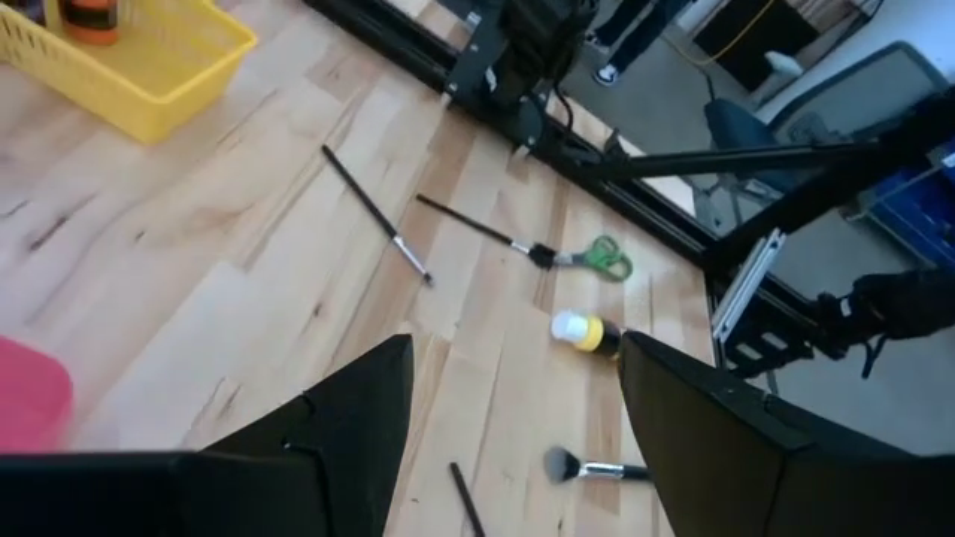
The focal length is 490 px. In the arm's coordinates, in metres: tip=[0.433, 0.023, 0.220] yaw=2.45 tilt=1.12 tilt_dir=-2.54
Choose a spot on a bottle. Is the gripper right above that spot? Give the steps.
Bottle: pixel (585, 330)
Going straight down, the gripper lands: below the picture
Error right in the picture ≈ 0.205 m
Error up in the picture ≈ 0.183 m
Picture right, in the arm's axes = (cos(yaw), sin(yaw)) = (cos(2.45), sin(2.45)) = (-0.770, 0.638)
Picture up, in the arm's axes = (-sin(yaw), cos(yaw)) = (-0.638, -0.770)
Move = error right × picture right + error up × picture up = 0.205 × (-0.770, 0.638) + 0.183 × (-0.638, -0.770) = (-0.275, -0.010) m
New position = tip + move = (0.433, 0.023) + (-0.275, -0.010) = (0.158, 0.013) m
Distance to move = √((-0.275)² + (-0.010)²) = 0.275 m
Lined up (within 0.02 m)? 0.275 ≥ 0.02, so no
